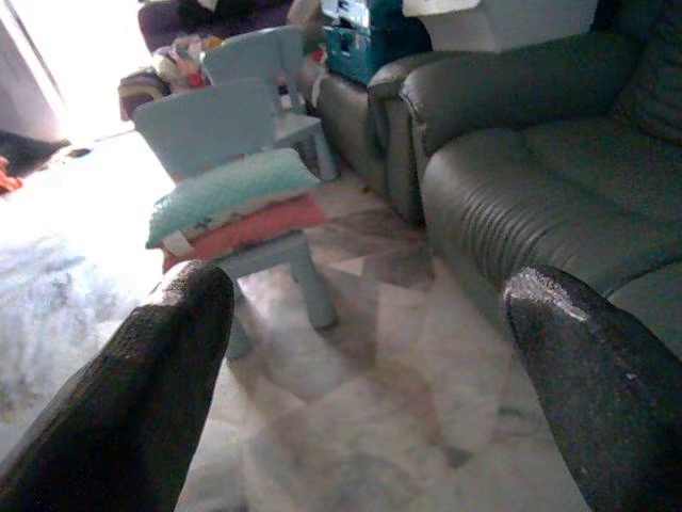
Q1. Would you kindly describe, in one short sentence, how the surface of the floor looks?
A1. The floor is shiny and pale, with darker marble-like patches.

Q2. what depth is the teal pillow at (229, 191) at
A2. 1052 millimeters

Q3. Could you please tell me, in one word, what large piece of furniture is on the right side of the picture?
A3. Sofa

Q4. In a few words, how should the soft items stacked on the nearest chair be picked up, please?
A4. Grip gently and lift straight up.

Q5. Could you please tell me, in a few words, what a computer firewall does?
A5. Filters network traffic

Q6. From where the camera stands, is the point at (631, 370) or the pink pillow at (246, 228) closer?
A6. the point at (631, 370)

